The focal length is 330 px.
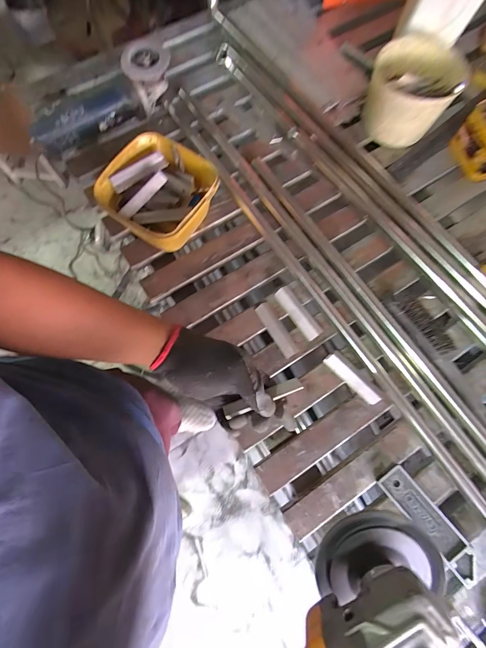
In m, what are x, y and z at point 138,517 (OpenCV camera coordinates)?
(-0.095, 0.177, 0.303)

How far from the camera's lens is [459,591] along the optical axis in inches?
19.12

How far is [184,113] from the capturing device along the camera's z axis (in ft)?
2.350

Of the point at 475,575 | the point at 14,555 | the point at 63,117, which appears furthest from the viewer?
the point at 63,117

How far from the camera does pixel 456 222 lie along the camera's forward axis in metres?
0.650

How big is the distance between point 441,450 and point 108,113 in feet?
2.817

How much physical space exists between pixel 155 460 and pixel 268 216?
0.476 meters

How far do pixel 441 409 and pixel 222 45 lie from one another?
0.852 meters

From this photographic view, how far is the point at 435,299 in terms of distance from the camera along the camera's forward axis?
0.603 m

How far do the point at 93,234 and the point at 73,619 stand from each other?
5.101 feet

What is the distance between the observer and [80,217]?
1.617 meters

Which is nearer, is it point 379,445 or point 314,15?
point 379,445

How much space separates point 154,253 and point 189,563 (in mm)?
1202

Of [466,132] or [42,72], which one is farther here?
[42,72]

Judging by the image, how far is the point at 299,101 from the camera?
0.700 meters

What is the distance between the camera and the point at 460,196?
661mm

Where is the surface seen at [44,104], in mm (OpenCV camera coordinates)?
(-424, -468, 706)

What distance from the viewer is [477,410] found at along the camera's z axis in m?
0.539

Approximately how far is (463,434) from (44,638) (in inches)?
23.32

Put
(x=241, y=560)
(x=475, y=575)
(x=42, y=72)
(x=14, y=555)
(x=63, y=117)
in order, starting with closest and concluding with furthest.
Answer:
(x=14, y=555)
(x=475, y=575)
(x=63, y=117)
(x=241, y=560)
(x=42, y=72)

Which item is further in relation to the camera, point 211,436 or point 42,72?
point 42,72

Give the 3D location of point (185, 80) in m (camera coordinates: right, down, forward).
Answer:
(-0.125, -0.528, 0.720)

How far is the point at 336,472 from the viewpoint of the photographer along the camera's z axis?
0.532 metres
